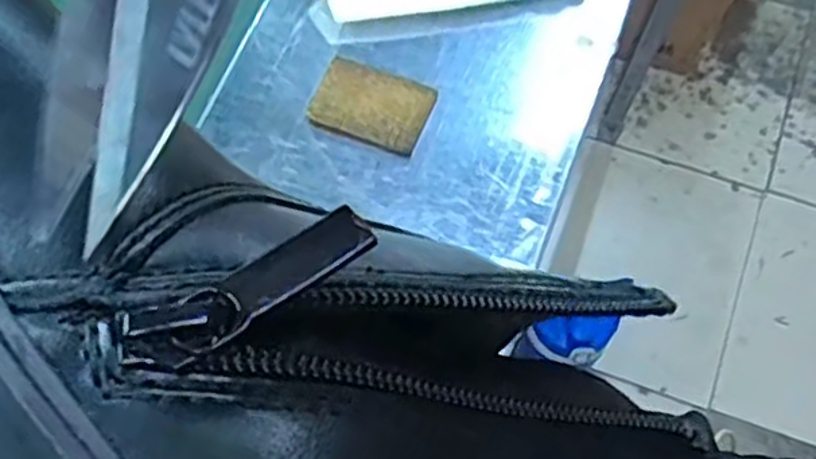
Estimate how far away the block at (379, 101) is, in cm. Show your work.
Opposite edges: (316, 88), (425, 125)
True size ≈ 7.3 cm
Size in pixels = √((425 − 316)² + (125 − 88)²) = 115 px
Focal length ≈ 850 px
Depth = focal length × true size / size in pixels = 850 × 7.3 / 115 = 54.0 cm
